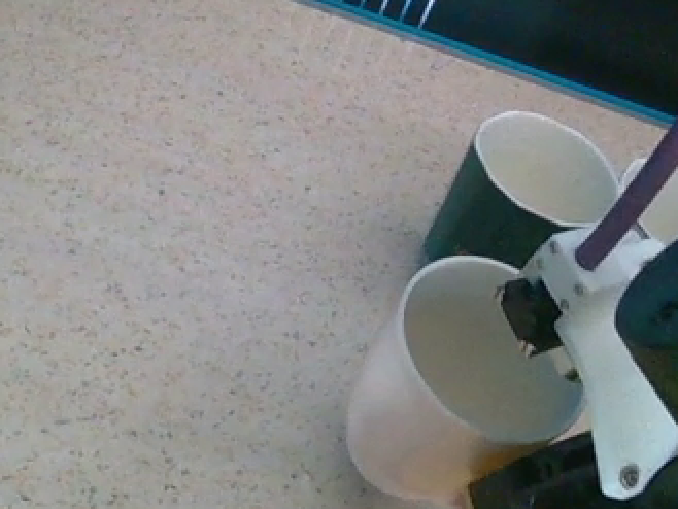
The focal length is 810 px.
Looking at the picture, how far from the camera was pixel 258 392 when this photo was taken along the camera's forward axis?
41.8 cm

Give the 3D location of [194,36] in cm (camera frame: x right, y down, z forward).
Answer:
(-10.6, -16.1, 58.1)

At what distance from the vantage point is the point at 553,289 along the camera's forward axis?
0.794 ft

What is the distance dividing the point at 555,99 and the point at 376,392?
0.425 meters

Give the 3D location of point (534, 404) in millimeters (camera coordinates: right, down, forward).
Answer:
(81, 62, 338)

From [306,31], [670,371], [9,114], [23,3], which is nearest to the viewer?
[670,371]

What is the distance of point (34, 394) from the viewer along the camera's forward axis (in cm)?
37.8

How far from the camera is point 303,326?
452 millimetres

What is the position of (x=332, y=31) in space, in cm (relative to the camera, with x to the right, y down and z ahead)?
(-0.5, -17.9, 64.0)

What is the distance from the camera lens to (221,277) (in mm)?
455

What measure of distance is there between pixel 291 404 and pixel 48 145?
215 mm

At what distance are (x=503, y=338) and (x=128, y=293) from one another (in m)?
0.198

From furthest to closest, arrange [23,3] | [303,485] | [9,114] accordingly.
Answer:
[23,3] → [9,114] → [303,485]

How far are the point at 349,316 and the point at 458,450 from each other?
0.171m

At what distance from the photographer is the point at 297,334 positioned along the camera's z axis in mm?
448

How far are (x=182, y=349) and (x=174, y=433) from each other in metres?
0.048

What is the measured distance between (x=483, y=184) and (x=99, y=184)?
222mm

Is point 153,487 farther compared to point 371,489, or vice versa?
point 371,489

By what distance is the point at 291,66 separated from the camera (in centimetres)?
59.4

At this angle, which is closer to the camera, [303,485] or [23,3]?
[303,485]

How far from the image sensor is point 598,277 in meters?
0.235

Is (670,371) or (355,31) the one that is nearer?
(670,371)

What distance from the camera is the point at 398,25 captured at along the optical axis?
2.298 ft
